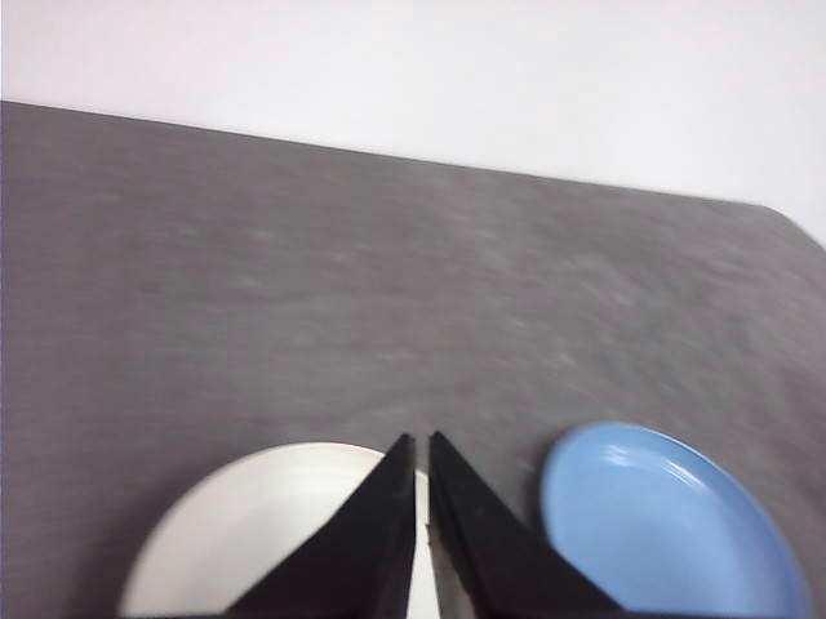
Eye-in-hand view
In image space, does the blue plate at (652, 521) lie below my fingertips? yes
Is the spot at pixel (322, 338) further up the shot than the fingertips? yes
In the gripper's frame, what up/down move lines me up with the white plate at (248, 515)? 6.6 inches down
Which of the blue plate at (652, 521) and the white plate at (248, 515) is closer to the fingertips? the white plate
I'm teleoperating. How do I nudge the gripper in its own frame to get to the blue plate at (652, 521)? 6.8 inches right, then 9.2 inches down, then 10.0 inches forward
